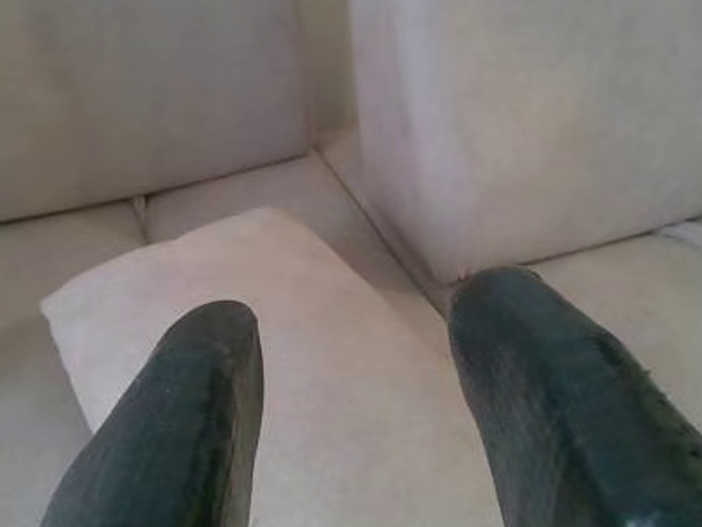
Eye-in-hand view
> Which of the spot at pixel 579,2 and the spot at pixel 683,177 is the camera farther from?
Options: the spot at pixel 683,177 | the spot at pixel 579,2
the spot at pixel 683,177
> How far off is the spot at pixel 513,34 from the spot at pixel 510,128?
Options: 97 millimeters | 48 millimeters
97 millimeters
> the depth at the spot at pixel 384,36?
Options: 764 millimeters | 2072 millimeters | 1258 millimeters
764 millimeters
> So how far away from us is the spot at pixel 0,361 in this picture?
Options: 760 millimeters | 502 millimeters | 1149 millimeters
760 millimeters
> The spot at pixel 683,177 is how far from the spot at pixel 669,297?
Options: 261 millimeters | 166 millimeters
166 millimeters
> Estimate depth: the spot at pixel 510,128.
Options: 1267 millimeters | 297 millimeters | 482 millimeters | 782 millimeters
782 millimeters
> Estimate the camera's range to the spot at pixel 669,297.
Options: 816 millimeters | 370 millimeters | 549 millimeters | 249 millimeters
816 millimeters
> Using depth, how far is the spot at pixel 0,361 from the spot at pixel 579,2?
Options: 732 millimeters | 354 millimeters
732 millimeters
